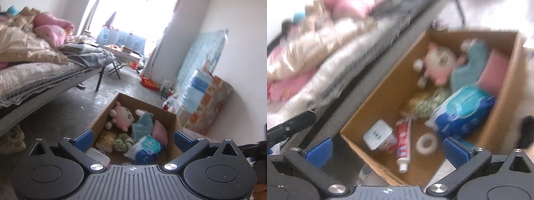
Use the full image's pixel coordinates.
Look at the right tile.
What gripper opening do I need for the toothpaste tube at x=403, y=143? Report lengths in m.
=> 0.032 metres
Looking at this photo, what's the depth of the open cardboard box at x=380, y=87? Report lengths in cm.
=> 41.5 centimetres
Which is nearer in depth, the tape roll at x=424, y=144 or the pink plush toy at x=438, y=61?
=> the tape roll
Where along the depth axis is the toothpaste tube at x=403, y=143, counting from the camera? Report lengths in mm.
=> 376 millimetres
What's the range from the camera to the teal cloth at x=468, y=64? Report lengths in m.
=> 0.374 metres
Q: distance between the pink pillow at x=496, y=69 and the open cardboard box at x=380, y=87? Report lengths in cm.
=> 27.0 centimetres
